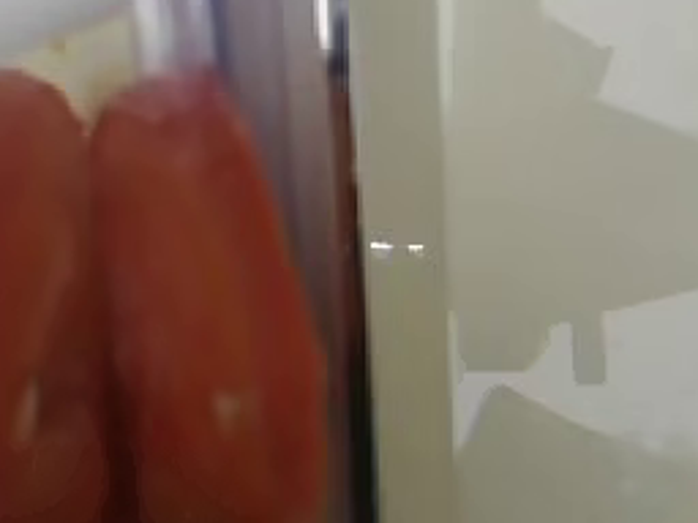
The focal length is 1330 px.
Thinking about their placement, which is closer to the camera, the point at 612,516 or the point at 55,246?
the point at 55,246

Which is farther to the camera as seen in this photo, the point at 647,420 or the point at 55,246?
the point at 647,420

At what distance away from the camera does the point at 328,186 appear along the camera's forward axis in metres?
0.150

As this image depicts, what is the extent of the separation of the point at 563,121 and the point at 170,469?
0.062 metres

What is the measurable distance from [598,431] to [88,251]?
6.9 cm

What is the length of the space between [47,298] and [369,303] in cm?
5.2

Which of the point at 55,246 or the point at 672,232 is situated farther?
the point at 672,232

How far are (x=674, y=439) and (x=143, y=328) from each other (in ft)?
0.235

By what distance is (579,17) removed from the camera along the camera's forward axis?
14.3cm

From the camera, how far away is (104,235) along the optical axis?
0.383 ft

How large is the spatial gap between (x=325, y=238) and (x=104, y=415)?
0.147 feet

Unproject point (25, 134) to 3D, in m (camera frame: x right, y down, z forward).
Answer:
(-0.028, -0.011, 0.114)

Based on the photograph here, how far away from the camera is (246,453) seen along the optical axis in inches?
4.15

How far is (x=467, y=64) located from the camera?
0.476 feet

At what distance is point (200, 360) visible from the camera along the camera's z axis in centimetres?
10.7

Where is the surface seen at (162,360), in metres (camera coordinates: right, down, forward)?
(-0.016, 0.008, 0.110)

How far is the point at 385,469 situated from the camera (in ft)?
0.522

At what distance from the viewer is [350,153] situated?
0.487 ft

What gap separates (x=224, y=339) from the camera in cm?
10.7

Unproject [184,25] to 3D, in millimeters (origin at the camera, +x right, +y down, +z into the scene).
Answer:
(-18, -26, 146)

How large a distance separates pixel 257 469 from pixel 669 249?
6.4 centimetres
